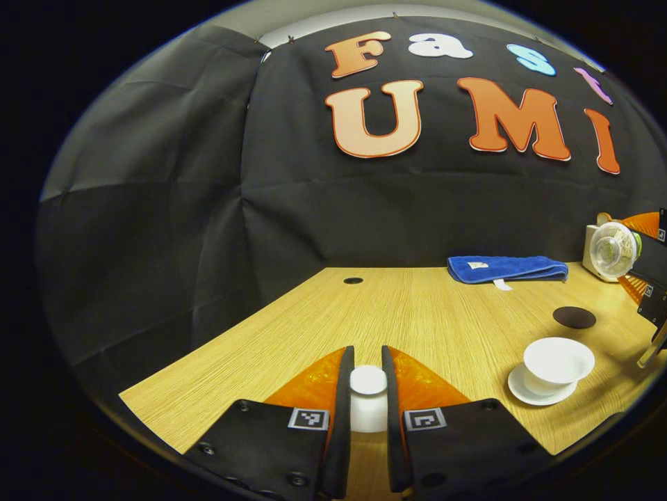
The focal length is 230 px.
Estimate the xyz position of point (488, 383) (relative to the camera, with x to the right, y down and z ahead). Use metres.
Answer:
(0.170, 0.175, 0.163)

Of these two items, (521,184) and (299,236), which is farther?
(299,236)

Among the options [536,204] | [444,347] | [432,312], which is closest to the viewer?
[444,347]

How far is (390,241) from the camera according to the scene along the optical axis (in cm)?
66.8

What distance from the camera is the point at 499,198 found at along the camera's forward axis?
1.667ft

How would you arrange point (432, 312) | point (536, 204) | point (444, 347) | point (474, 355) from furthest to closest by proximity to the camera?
point (536, 204) → point (432, 312) → point (444, 347) → point (474, 355)

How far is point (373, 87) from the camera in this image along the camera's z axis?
529mm

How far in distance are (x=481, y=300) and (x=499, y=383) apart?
0.891 feet

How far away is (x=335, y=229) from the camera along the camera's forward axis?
0.71 m

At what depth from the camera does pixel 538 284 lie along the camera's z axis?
38.4 cm

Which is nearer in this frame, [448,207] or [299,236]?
[448,207]

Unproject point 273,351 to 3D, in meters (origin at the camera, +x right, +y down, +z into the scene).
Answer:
(-0.095, 0.169, 0.293)

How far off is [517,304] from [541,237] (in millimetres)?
356

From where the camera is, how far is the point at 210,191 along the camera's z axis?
58.3 centimetres

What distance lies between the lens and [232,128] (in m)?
0.61

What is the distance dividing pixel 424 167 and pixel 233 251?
666 millimetres

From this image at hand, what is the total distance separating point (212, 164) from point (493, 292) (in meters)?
0.88

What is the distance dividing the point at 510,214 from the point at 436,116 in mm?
408

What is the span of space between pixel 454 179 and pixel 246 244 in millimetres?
716

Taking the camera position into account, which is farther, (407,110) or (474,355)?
(407,110)

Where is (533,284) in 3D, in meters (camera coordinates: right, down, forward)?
(0.506, 0.099, 0.390)

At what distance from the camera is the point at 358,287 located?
0.57 m

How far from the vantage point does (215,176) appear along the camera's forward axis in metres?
0.60
